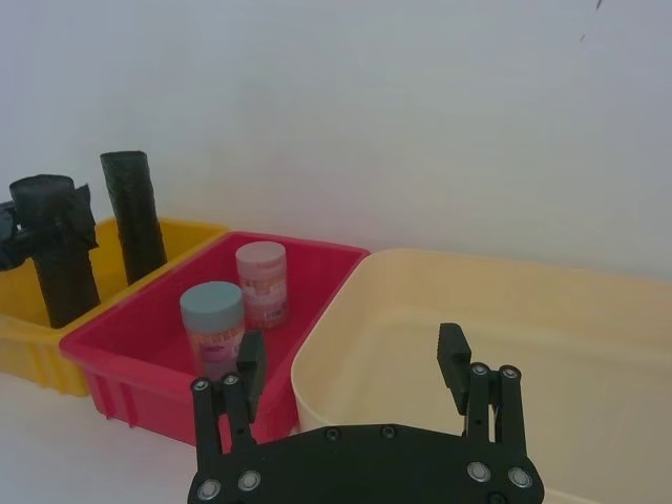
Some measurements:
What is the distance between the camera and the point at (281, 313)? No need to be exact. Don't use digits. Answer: Forty-two centimetres
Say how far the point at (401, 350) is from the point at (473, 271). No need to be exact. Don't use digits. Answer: Eleven centimetres
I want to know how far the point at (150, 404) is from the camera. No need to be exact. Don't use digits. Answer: Twenty-nine centimetres
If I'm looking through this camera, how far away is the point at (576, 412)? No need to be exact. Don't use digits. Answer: Thirty-three centimetres
